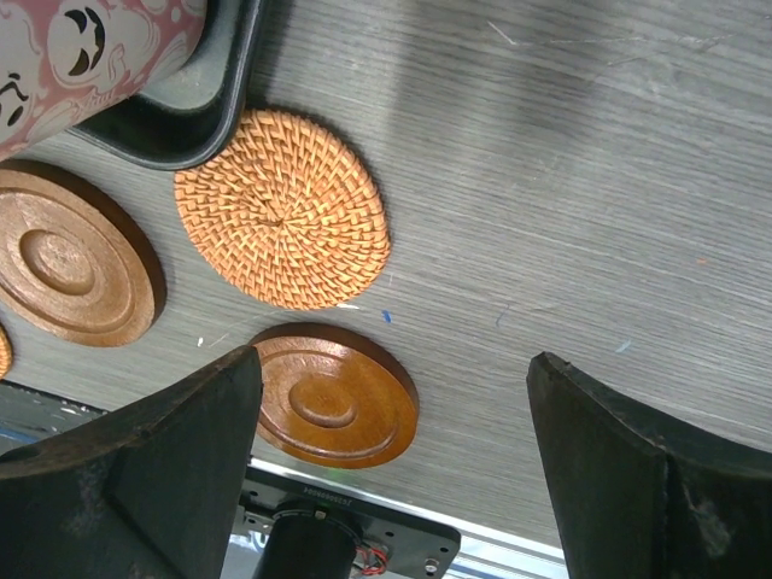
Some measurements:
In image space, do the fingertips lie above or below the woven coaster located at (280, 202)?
Below.

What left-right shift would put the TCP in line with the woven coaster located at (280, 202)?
5.0 cm to the left.

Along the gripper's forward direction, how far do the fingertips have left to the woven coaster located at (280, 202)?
9.4 cm.

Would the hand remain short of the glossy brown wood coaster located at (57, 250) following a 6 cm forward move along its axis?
Yes.

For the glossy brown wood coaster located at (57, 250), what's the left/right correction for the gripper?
18.0 cm to the left.

